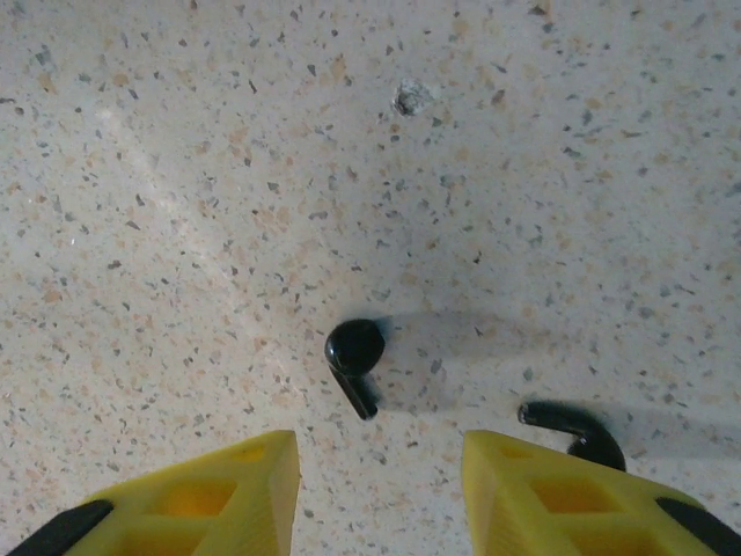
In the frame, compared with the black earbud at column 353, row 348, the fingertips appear lower.
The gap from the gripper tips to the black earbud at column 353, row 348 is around 3.6 cm.
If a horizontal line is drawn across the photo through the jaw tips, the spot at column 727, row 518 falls below it.
